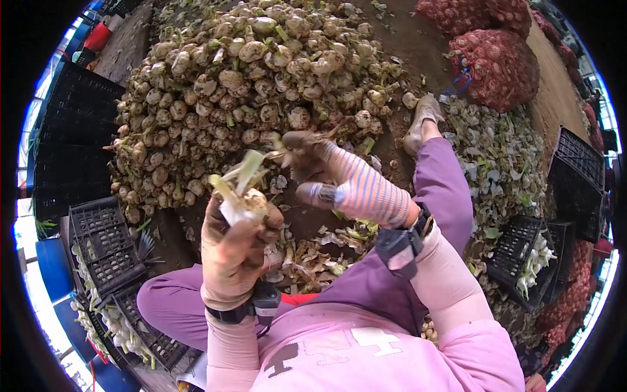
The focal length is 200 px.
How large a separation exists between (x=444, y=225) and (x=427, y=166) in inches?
6.83

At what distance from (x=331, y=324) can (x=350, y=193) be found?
0.673ft

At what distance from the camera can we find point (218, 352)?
20.9 cm

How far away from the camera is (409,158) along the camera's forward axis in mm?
584

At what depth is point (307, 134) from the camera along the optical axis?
0.712 ft

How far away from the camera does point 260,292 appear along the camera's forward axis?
0.22 m

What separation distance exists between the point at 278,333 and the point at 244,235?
22.0 centimetres

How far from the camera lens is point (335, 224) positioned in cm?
58.6

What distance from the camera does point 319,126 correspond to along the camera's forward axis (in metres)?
0.52

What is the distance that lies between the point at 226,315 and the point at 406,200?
0.25m

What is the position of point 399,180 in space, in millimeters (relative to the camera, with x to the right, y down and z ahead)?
(246, -74, 589)

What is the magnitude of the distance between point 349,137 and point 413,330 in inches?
19.71

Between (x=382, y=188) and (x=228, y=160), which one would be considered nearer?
(x=382, y=188)

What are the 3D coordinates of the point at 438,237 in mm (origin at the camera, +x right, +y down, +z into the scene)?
(147, 41, 216)

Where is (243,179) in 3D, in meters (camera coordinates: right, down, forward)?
(-0.067, -0.022, 0.165)

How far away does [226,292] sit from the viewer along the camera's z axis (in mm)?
179

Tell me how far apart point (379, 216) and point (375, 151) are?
1.401 ft

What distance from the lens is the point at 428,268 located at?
21.9 centimetres

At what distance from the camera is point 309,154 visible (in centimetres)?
22.6
